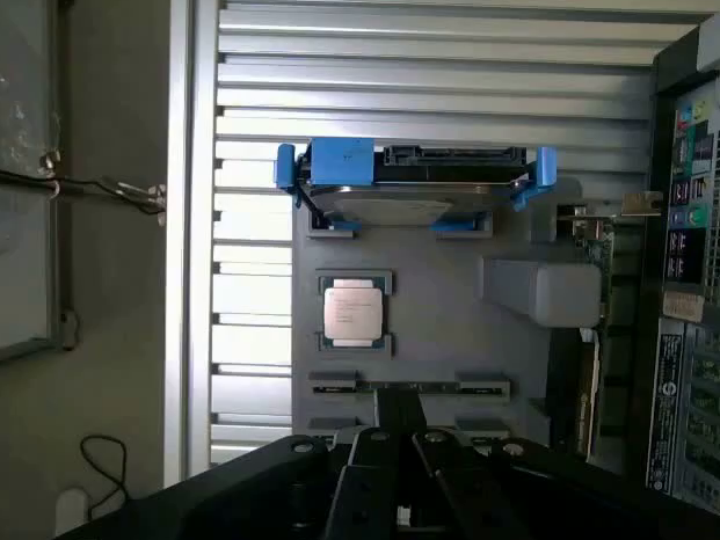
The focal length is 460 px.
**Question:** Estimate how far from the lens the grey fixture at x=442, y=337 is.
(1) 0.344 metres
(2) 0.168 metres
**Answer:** 1

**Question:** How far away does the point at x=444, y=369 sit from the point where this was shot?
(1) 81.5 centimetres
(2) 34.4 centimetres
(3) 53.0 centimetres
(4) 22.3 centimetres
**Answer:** 2

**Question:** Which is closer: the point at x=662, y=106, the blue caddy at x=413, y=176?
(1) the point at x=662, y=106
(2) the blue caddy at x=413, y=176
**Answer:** 2

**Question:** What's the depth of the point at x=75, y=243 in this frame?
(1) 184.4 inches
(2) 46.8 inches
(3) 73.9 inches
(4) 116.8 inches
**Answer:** 2

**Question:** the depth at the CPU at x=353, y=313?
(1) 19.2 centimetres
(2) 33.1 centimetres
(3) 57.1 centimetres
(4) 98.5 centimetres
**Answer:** 2

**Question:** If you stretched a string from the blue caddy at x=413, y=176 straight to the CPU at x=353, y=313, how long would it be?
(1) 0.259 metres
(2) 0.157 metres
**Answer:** 2

